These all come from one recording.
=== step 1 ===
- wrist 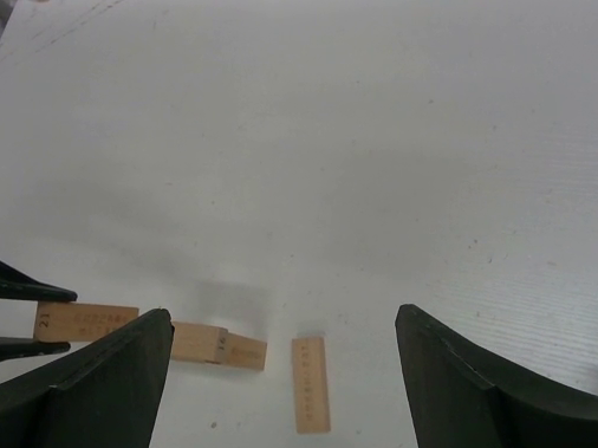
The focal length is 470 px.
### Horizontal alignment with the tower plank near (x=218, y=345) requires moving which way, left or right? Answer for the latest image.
left

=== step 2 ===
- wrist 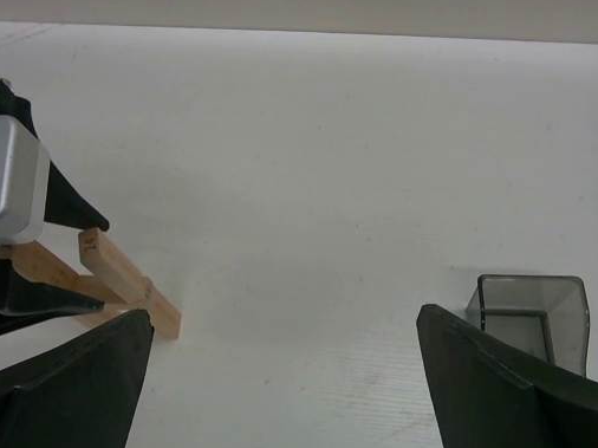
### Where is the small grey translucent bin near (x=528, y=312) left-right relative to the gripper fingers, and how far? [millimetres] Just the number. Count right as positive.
210

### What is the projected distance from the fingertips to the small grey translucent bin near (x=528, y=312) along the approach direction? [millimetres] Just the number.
145

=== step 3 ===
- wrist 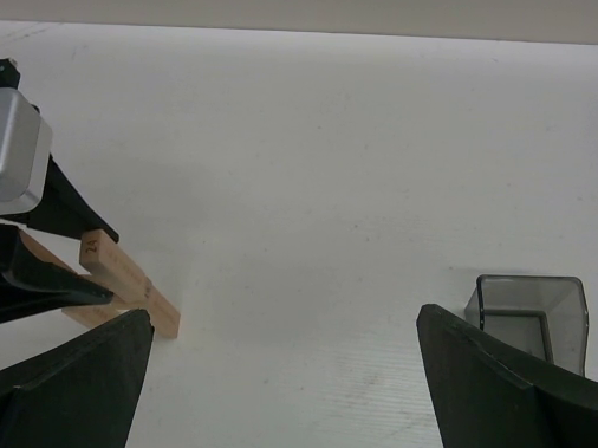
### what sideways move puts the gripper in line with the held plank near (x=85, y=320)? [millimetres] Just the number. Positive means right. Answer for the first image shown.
-131

